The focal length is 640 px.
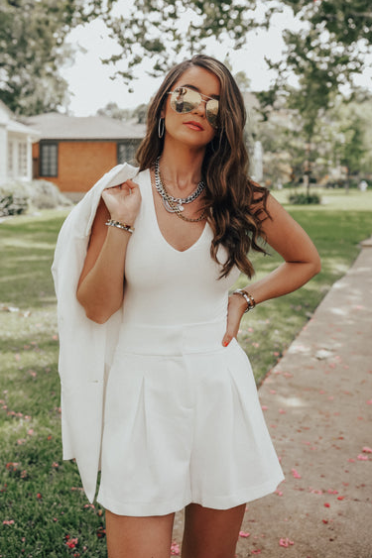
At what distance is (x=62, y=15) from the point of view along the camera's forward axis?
8.22m

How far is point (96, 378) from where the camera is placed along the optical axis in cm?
216

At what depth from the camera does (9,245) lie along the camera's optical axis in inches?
583

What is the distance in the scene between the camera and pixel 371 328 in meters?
7.96

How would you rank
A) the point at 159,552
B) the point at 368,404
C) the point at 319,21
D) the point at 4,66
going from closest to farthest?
the point at 159,552
the point at 368,404
the point at 319,21
the point at 4,66

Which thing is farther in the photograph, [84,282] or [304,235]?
[304,235]

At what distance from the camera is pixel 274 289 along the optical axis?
2.60 m

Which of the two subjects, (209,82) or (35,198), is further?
(35,198)

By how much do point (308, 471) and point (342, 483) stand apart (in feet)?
0.81

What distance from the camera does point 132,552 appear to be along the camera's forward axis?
192 cm

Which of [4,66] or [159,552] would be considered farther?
[4,66]

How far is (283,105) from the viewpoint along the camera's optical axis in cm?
903

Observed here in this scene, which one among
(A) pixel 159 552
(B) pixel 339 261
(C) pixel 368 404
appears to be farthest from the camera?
(B) pixel 339 261

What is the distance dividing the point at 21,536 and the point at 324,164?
124 ft

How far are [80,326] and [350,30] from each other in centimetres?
714

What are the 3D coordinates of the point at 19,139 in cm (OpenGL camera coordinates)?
(-781, 656, -2984)

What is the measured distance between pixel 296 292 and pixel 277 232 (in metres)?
7.89

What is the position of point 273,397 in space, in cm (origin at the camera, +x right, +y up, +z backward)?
(74, -101, -540)

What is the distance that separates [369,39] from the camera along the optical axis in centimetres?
834

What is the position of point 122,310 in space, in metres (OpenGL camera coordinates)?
(-0.22, -0.11, -2.20)

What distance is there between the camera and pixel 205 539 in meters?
2.16

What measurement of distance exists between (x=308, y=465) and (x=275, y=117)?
48311mm

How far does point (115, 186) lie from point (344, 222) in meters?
21.3
